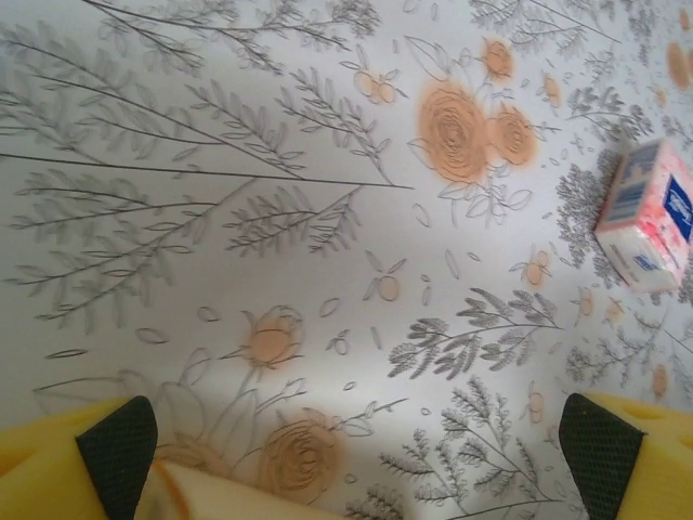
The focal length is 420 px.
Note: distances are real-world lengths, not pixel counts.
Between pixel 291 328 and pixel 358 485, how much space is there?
2.29 inches

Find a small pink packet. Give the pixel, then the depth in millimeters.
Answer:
(646, 215), 219 millimeters

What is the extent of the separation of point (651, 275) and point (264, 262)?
0.222 meters

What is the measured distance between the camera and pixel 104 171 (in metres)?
0.109

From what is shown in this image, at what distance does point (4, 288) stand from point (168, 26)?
0.273 ft

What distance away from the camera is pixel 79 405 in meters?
0.101

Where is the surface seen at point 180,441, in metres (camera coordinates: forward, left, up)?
(0.112, 0.046, -0.048)

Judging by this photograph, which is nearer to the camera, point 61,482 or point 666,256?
point 61,482

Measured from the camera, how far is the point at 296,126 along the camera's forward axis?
0.142m

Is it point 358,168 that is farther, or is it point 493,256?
point 493,256

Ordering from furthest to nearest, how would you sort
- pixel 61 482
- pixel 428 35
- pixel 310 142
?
pixel 428 35
pixel 310 142
pixel 61 482

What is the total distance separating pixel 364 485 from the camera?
0.463 feet

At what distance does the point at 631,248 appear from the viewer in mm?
227

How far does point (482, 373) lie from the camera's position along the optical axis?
17.7 cm

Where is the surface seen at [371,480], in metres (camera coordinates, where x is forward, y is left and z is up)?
(0.143, -0.007, -0.075)

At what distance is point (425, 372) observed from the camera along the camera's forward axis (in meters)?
0.160

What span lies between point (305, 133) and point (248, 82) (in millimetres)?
24

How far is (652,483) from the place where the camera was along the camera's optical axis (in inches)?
2.62
